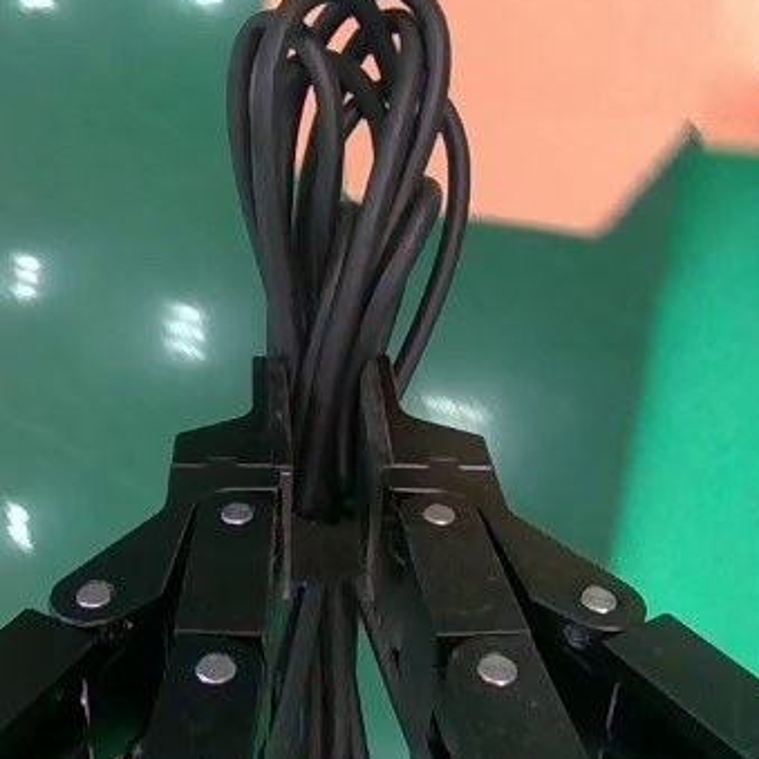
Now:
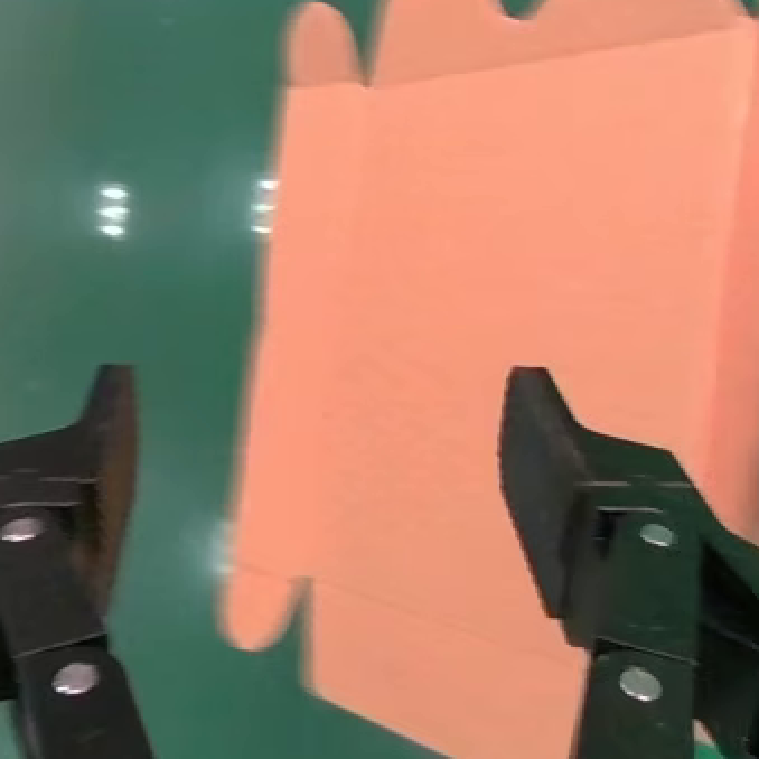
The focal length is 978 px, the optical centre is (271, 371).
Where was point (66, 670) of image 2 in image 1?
on the gripper
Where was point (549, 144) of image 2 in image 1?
out of view
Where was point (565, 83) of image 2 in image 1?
out of view
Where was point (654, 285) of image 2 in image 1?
out of view
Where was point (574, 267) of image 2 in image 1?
out of view
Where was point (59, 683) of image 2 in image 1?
on the gripper
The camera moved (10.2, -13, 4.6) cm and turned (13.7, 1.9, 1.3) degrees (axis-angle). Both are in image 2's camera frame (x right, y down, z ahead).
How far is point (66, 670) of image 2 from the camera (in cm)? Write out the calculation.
Same point in image 1: it moves with the camera, so can't triangulate
Depth by eye: about 9.6 cm
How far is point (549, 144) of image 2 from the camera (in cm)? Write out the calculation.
Same point in image 1: out of view, so can't triangulate
Depth by eye: about 32.8 cm
